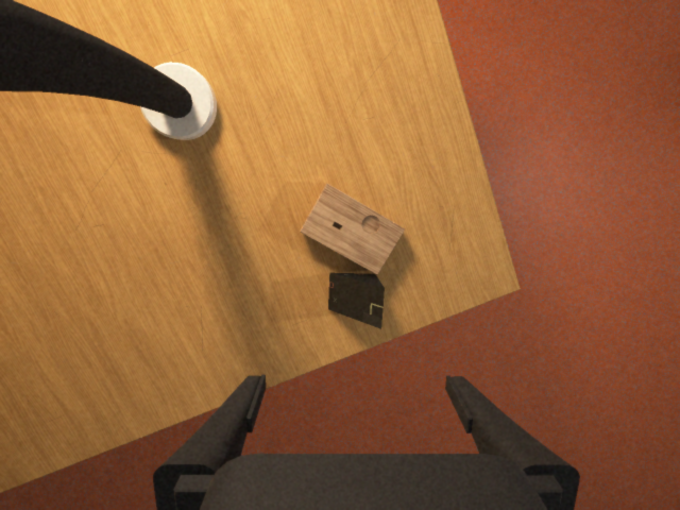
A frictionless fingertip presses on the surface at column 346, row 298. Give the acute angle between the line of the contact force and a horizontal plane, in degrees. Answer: 44
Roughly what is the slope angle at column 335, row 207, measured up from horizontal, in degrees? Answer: 0
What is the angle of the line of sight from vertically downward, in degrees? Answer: 13
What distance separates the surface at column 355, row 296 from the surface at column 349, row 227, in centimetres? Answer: 10
